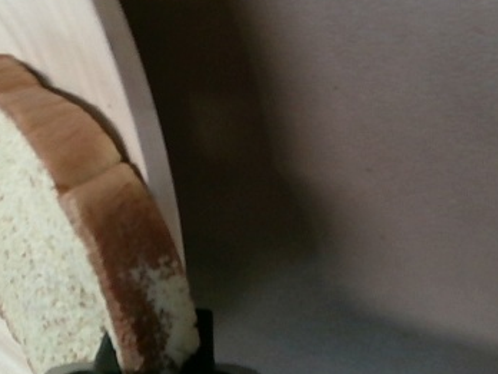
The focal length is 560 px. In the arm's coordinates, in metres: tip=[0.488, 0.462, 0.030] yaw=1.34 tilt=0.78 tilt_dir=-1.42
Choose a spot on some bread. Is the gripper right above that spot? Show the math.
Bread: at (63, 231)
Spot straight below the gripper: (231, 294)
Error right in the image: about -0.005 m
Error up in the image: about 0.048 m
Image right, in the arm's axes = (cos(yaw), sin(yaw)) = (cos(1.34), sin(1.34)) = (0.229, 0.973)
Image up, in the arm's axes = (-sin(yaw), cos(yaw)) = (-0.973, 0.229)
Move = error right * image right + error up * image up = -0.005 * (0.229, 0.973) + 0.048 * (-0.973, 0.229) = (-0.048, 0.006) m
Goal = tip + move = (0.488, 0.462) + (-0.048, 0.006) = (0.440, 0.468) m
Length of the move = sqrt((-0.048)^2 + 0.006^2) = 0.048 m
Lined up (within 0.02 m)? 0.048 >= 0.02, so no
